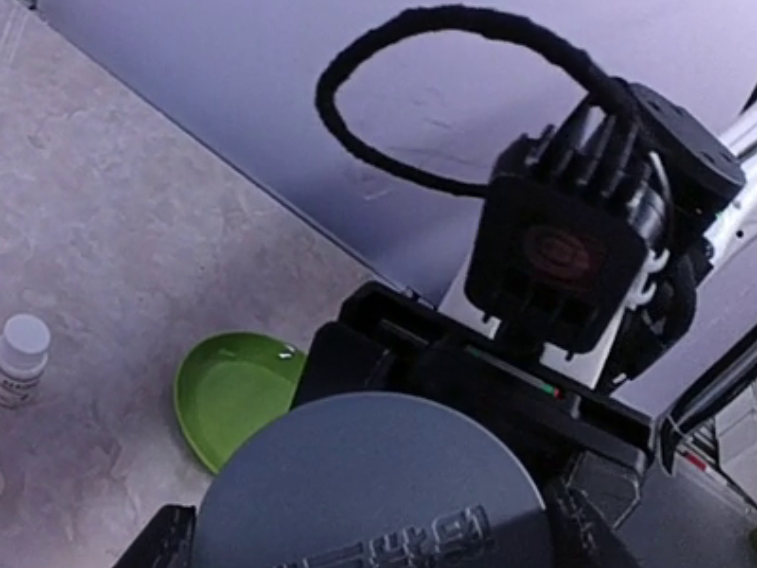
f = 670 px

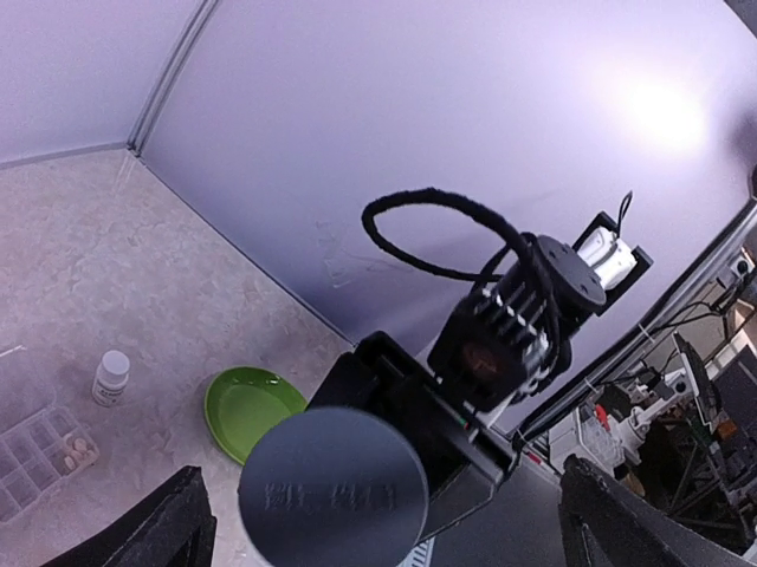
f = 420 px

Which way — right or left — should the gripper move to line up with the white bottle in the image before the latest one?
left

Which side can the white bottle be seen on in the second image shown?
left

